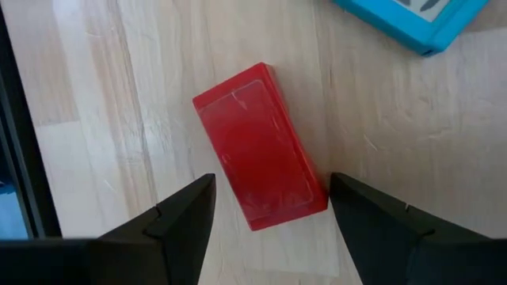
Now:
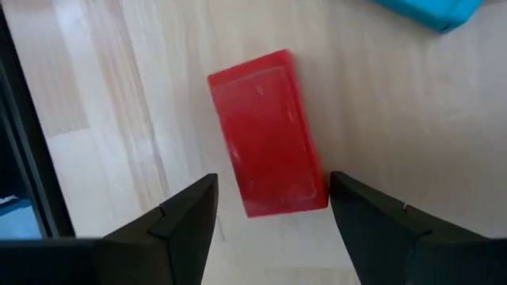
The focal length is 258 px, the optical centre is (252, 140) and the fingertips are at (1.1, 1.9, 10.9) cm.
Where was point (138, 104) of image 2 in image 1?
[129, 102]
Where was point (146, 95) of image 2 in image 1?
[139, 94]
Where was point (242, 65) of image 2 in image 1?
[223, 83]
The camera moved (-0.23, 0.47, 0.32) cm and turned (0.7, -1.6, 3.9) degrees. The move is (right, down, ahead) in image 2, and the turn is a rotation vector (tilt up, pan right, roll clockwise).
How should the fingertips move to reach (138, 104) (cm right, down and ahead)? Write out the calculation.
Same point in image 1: (129, 102)
Lens distortion: small
Without the rotation = (129, 102) rotated by (-0.7, 1.6, -3.9) degrees = (136, 114)
Disparity in y = 114 - 104 = 10 px
Pixels from centre = 114 - 140 = -26 px
Depth = (focal length × move down - pixels from centre × move ahead) / disparity = (258 × 0.47 - (-26) × 0.32) / 10 = (121.26 - (-8.32)) / 10 = 129.58 / 10 = 13.0 cm
Right of the camera = (x - centre x) × depth / focal length = (138 - 252) × 13.0 / 258 = -5.7 cm
Down from the camera = (y - centre y) × depth / focal length = (104 - 140) × 13.0 / 258 = -1.8 cm
From the fingertips = (right, down, depth) - fingertips = (-5.7, -1.8, 13.0) - (1.1, 1.9, 10.9) = (-6.8, -3.7, 2.1) cm
Between the fingers? no
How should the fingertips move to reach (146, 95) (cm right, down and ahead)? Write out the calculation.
Same point in image 1: (139, 94)
Lens distortion: small
Without the rotation = (139, 94) rotated by (-0.7, 1.6, -3.9) degrees = (145, 105)
Disparity in y = 105 - 95 = 10 px
Pixels from centre = 105 - 140 = -35 px
Depth = (focal length × move down - pixels from centre × move ahead) / disparity = (258 × 0.47 - (-35) × 0.32) / 10 = (121.26 - (-11.2)) / 10 = 132.46 / 10 = 13.2 cm
Right of the camera = (x - centre x) × depth / focal length = (146 - 252) × 13.2 / 258 = -5.4 cm
Down from the camera = (y - centre y) × depth / focal length = (95 - 140) × 13.2 / 258 = -2.3 cm
From the fingertips = (right, down, depth) - fingertips = (-5.4, -2.3, 13.2) - (1.1, 1.9, 10.9) = (-6.5, -4.2, 2.3) cm
Between the fingers? no
